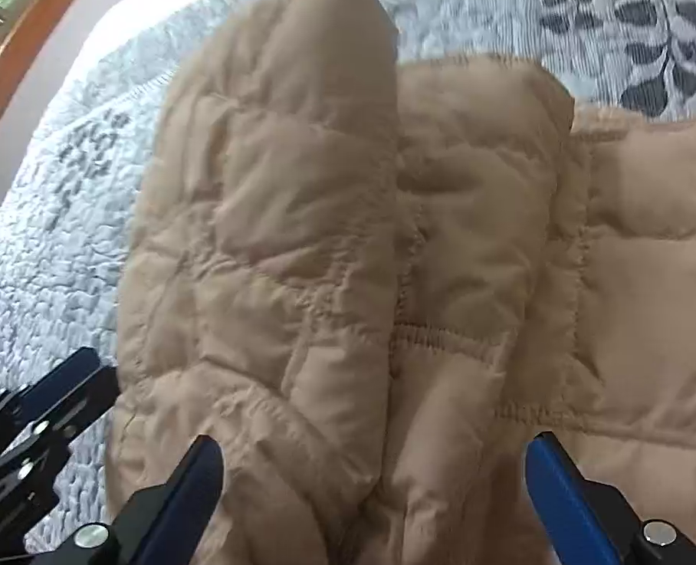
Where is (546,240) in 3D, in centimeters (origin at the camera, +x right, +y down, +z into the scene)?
(7.0, -1.6, 15.6)

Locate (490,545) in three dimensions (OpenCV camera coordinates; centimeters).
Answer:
(4.5, 8.4, 12.9)

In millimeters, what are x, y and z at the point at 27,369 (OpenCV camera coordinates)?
(-341, 85, 411)

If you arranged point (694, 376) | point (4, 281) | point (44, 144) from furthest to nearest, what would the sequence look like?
point (44, 144)
point (4, 281)
point (694, 376)

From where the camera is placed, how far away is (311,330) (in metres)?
0.134

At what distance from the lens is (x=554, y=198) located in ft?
0.526

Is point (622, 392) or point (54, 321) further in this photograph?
point (54, 321)

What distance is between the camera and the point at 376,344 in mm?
134

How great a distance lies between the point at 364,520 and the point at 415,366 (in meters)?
0.049

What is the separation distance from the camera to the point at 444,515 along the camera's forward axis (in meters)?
0.116

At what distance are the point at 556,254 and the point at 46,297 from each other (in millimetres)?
486

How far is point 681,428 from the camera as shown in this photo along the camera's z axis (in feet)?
0.362

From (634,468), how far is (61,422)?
230 mm

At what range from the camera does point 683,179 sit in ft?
0.436

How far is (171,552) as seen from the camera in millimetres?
75

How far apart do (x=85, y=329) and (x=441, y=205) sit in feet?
1.130

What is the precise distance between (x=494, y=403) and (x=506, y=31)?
9.25 inches

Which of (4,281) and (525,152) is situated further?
(4,281)

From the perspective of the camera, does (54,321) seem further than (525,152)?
Yes

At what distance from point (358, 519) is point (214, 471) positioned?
4.9 cm

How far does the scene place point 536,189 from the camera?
0.145 meters

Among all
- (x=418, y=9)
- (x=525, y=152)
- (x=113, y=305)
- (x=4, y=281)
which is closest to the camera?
(x=525, y=152)

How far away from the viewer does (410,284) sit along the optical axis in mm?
150
